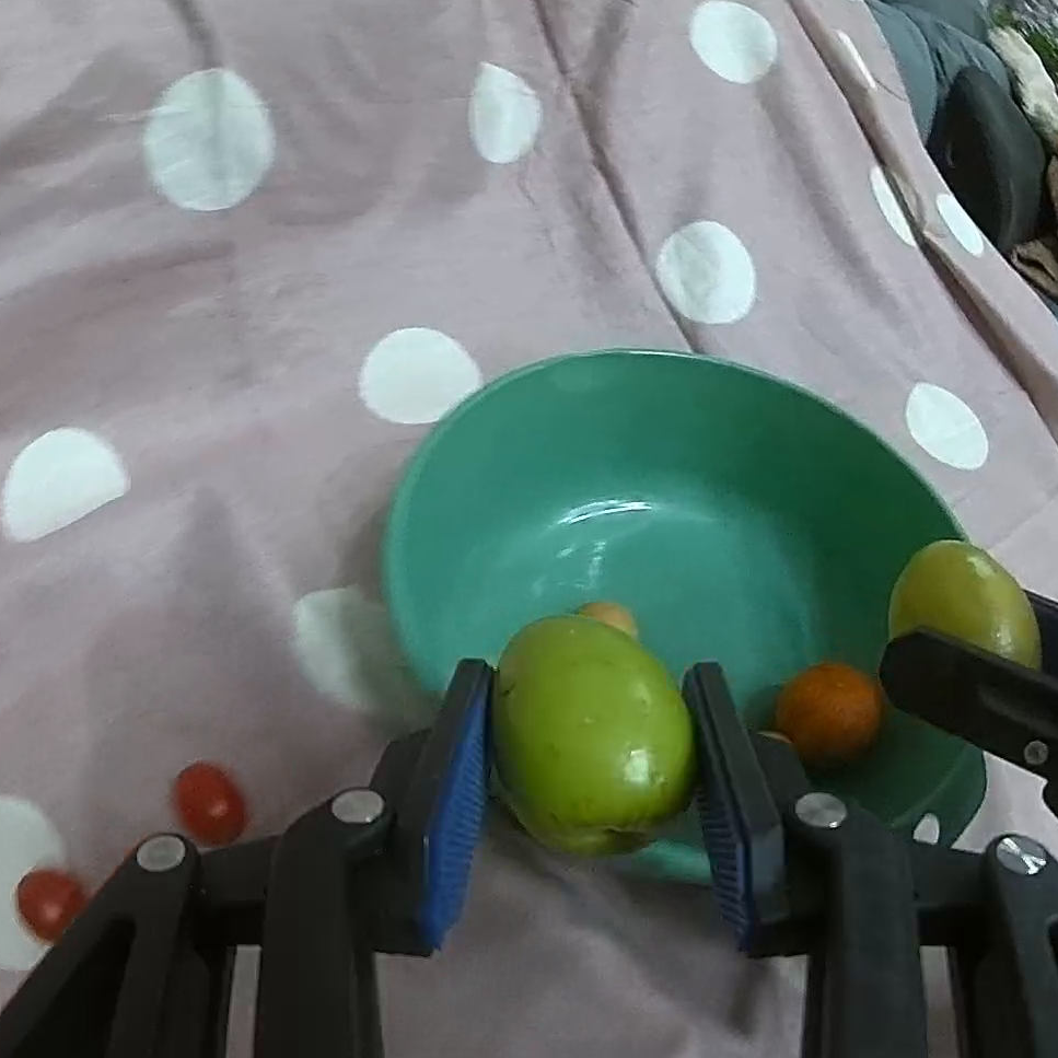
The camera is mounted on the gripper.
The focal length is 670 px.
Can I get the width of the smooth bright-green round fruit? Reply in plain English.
Maybe 3.1 cm.
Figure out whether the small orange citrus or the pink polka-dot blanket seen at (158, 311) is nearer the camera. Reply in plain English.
Pretty sure it's the small orange citrus.
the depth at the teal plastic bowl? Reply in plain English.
The teal plastic bowl sits about 24.4 cm away.
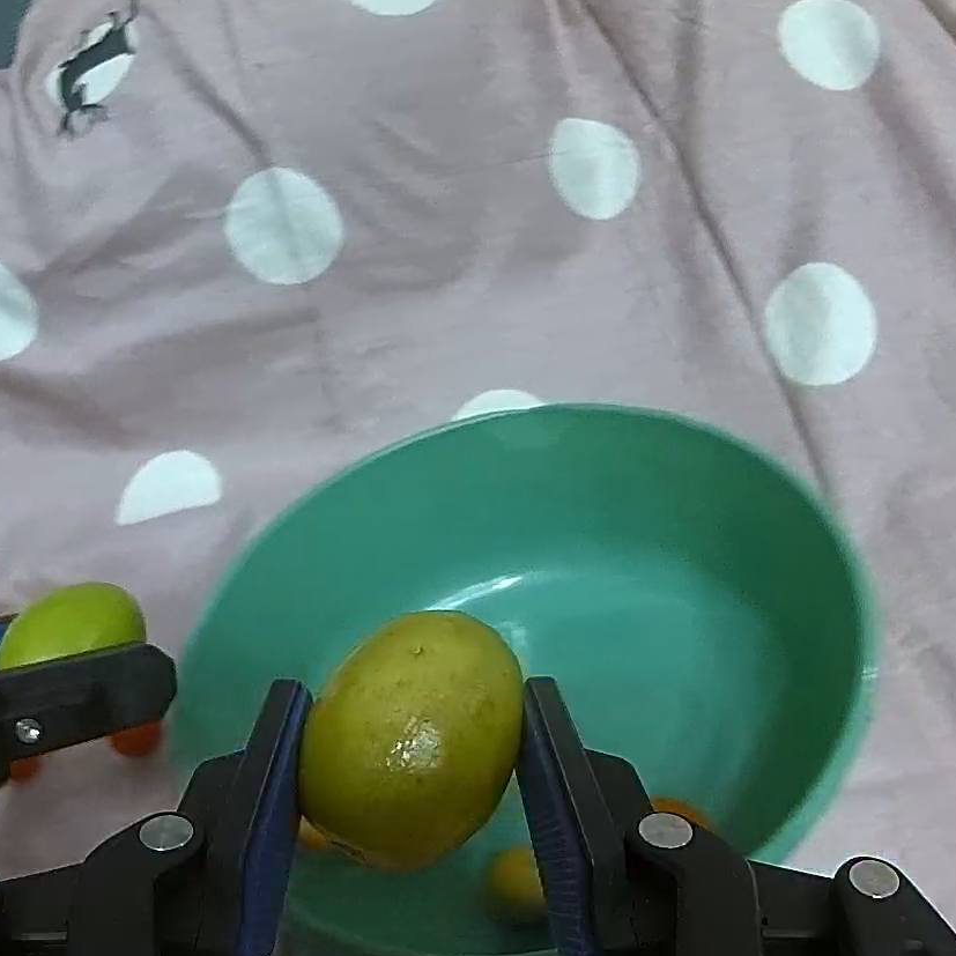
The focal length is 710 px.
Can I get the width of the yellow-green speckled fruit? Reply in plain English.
Maybe 3.2 cm.
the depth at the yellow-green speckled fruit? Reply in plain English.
The yellow-green speckled fruit sits about 9.6 cm away.
